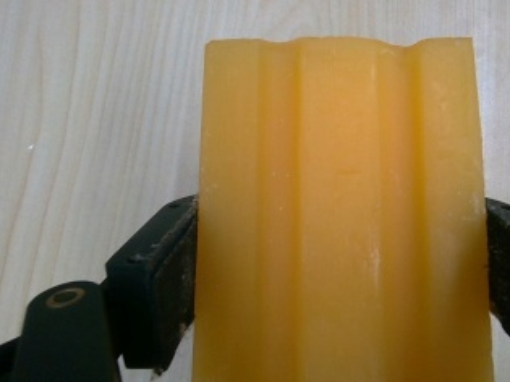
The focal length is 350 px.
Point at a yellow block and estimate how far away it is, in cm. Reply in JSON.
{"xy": [340, 303], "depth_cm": 7.4}
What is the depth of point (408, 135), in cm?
8.0
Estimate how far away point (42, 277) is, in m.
0.173
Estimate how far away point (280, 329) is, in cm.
7.4
